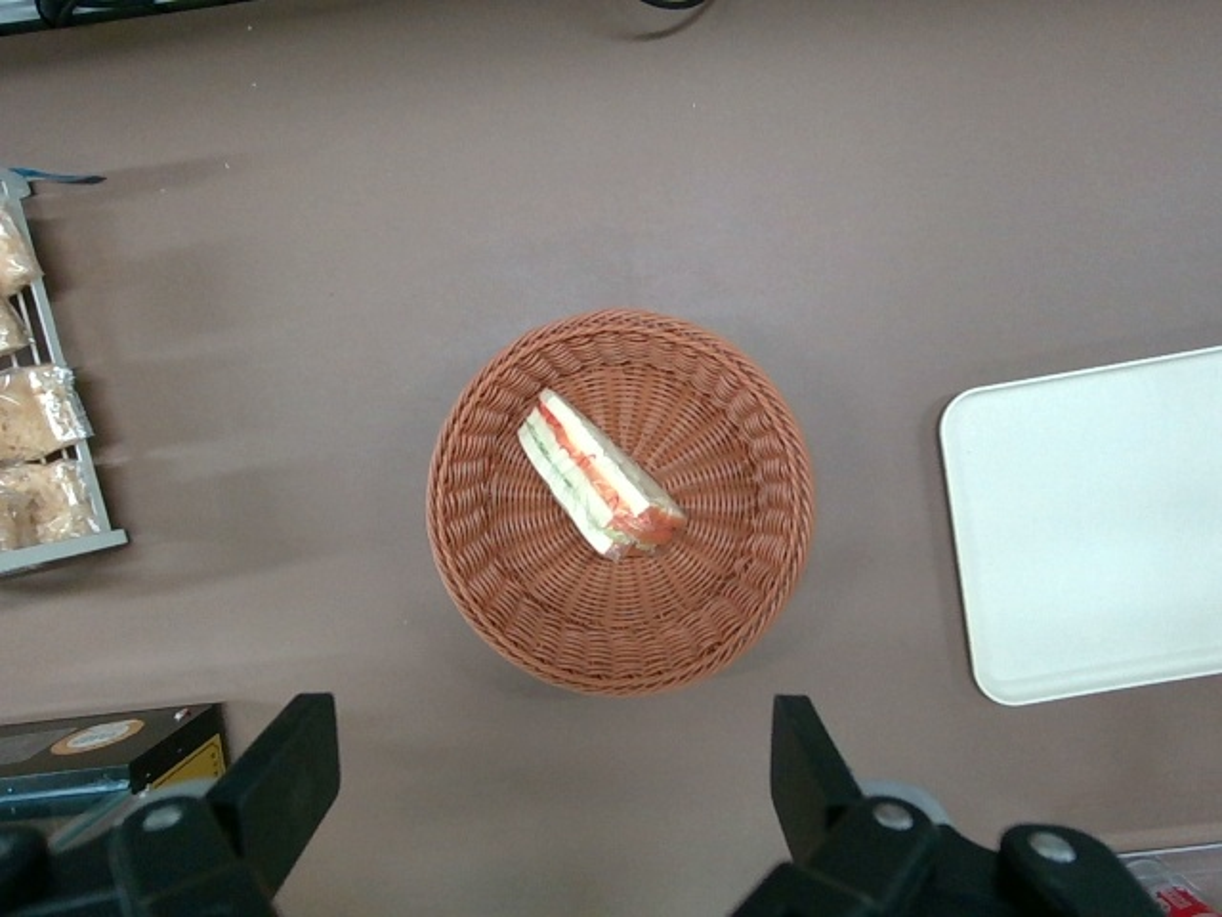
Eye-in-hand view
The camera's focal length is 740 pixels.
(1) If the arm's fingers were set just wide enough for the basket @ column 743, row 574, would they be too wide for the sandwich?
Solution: yes
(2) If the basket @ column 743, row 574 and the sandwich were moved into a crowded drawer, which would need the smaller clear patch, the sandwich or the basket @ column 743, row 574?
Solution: the sandwich
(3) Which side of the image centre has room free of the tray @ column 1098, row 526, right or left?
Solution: left
